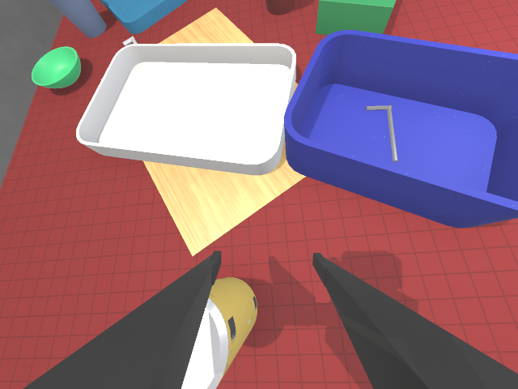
required vertical fingertip shift to the tray @ <194, 106>, wrist frame	Up: 16.1 cm.
claw alignment to the bin @ <430, 121>	Right: 22.0 cm, then up: 12.2 cm.
TCP lateral offset to the hex key @ <390, 125>	Right: 16.9 cm.
